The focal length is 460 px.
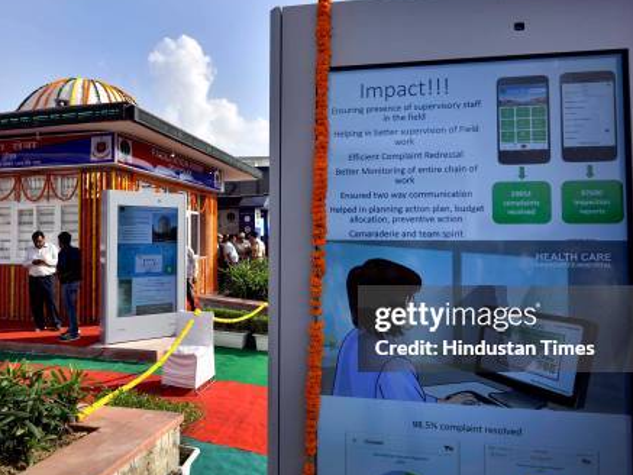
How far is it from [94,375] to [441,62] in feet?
19.4

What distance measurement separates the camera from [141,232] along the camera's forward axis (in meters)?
6.99

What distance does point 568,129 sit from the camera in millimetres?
1227

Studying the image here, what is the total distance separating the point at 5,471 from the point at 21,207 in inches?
305

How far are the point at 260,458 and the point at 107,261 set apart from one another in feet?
13.0

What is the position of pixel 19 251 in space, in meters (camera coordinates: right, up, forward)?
(-5.96, -0.28, 8.78)

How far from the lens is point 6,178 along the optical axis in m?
8.76

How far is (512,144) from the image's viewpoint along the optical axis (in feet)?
4.05

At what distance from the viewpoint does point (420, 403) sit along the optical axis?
1240 millimetres

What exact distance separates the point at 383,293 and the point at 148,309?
6.55 meters

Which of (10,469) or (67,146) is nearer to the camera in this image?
(10,469)

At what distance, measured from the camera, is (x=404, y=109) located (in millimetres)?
1256

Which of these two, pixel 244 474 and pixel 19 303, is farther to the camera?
pixel 19 303

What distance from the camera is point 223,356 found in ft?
23.2

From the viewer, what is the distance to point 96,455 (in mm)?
2634

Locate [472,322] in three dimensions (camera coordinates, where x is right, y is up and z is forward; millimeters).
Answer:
(398, -217, 1229)

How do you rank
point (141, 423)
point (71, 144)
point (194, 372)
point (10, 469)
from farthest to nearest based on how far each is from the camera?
point (71, 144)
point (194, 372)
point (141, 423)
point (10, 469)

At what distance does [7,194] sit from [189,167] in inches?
158

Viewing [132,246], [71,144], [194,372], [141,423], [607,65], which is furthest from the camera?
[71,144]

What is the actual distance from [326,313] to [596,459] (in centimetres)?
74

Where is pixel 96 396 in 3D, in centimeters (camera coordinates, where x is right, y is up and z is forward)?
(-217, -156, 438)

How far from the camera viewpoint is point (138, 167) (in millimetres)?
8925

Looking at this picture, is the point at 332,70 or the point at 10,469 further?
the point at 10,469
